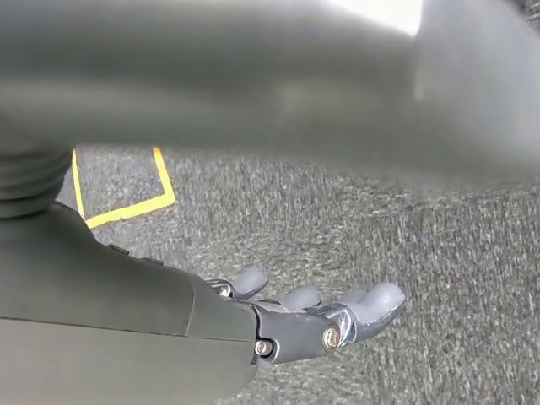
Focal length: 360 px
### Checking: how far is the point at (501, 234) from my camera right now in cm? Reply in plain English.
Somewhere near 28.9 cm.

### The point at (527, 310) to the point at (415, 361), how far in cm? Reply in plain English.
Close to 10.9 cm.

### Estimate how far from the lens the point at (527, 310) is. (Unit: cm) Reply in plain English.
The camera is 27.8 cm from the point at (527, 310).

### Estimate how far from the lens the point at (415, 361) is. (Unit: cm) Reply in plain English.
That's 32.8 cm.

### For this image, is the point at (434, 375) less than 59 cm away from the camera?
Yes

